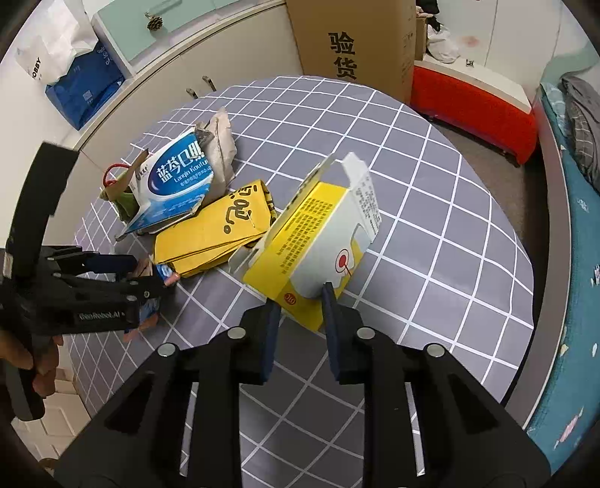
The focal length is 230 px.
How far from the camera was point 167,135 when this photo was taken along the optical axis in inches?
11.66

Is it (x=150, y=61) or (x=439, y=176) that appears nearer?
(x=439, y=176)

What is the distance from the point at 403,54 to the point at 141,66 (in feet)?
3.005

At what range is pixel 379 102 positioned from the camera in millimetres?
227

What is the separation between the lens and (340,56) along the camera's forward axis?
72.7cm

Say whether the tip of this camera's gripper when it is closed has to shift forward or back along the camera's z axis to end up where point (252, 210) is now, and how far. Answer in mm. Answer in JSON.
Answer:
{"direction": "forward", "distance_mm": 25}

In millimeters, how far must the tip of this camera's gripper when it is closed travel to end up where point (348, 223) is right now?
49

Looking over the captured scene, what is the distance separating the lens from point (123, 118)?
1.373 feet

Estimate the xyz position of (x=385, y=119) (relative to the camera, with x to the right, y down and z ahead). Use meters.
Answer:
(0.089, -0.119, 0.213)

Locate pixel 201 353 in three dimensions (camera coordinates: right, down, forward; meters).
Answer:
(-0.033, 0.040, 0.064)

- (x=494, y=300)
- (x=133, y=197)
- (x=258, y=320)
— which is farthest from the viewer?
(x=133, y=197)

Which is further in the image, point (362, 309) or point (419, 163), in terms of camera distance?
point (419, 163)

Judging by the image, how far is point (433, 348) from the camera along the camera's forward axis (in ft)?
0.206

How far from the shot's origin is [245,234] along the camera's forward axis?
15.2 cm

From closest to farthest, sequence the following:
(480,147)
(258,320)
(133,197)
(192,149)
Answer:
(258,320) < (192,149) < (133,197) < (480,147)

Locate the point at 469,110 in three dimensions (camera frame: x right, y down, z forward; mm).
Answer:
(881, -638, 846)

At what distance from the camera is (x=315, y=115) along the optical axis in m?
0.235

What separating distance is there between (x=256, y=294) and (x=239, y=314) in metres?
0.020

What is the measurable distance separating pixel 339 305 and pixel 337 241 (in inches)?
1.60

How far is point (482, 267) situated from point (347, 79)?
0.965 m

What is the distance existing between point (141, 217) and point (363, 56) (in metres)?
0.913

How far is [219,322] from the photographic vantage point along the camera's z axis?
0.158 m

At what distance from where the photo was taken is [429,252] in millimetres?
148

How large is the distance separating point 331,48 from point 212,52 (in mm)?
471

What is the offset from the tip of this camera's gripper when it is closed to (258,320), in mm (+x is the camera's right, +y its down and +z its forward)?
(-18, -2, -45)

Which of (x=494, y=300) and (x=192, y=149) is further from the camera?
(x=192, y=149)

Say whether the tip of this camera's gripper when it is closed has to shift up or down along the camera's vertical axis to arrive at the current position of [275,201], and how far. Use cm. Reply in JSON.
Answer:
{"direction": "up", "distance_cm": 6.2}
